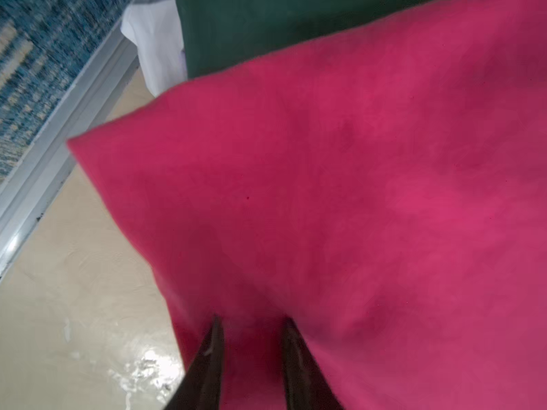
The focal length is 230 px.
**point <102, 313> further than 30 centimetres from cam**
no

